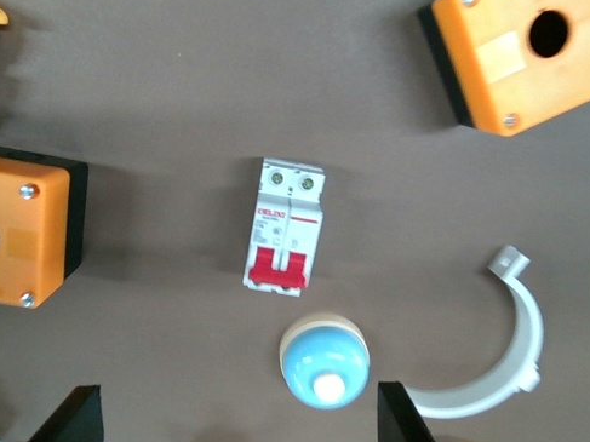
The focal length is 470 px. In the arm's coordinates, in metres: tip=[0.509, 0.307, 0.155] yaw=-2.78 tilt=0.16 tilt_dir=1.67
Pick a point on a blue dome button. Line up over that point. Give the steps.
Blue dome button: pixel (325, 361)
Where the gripper would land: (255, 283)
Error right in the image: about 0.043 m
Error up in the image: about -0.071 m
Image right, in the arm's axes = (cos(yaw), sin(yaw)) = (cos(-2.78), sin(-2.78)) = (-0.935, -0.354)
Image up, in the arm's axes = (-sin(yaw), cos(yaw)) = (0.354, -0.935)
Move = error right * image right + error up * image up = 0.043 * (-0.935, -0.354) + (-0.071) * (0.354, -0.935) = (-0.065, 0.051) m
New position = tip + move = (0.509, 0.307) + (-0.065, 0.051) = (0.444, 0.358) m
Length of the move = sqrt((-0.065)^2 + 0.051^2) = 0.083 m
Lined up before the move (within 0.02 m)? 0.083 >= 0.02, so no
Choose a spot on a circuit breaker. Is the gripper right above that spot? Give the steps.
Circuit breaker: pixel (284, 225)
Where the gripper would land: (255, 283)
Error right in the image: about 0.015 m
Error up in the image: about 0.032 m
Image right, in the arm's axes = (cos(yaw), sin(yaw)) = (cos(-2.78), sin(-2.78)) = (-0.935, -0.354)
Image up, in the arm's axes = (-sin(yaw), cos(yaw)) = (0.354, -0.935)
Move = error right * image right + error up * image up = 0.015 * (-0.935, -0.354) + 0.032 * (0.354, -0.935) = (-0.003, -0.035) m
New position = tip + move = (0.509, 0.307) + (-0.003, -0.035) = (0.506, 0.272) m
Length of the move = sqrt((-0.003)^2 + (-0.035)^2) = 0.035 m
Lined up (within 0.02 m)? 0.035 >= 0.02, so no
